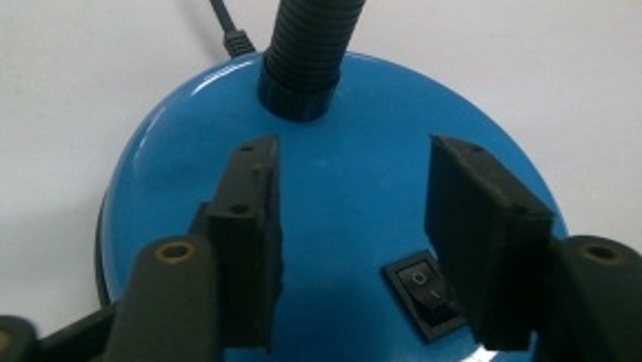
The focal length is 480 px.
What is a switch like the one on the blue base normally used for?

Turning a device on or off

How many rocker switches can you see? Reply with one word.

One

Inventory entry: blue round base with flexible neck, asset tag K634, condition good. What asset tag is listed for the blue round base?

K634

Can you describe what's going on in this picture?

A gripper's two dark jaws are held open above a glossy, round blue base resting on a pale surface. A black ribbed neck rises from the base near its far edge, with a dark cable beside it. A small black switch is set into the base between the jaws, close to the right one.

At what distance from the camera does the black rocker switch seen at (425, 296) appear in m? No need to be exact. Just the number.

0.12

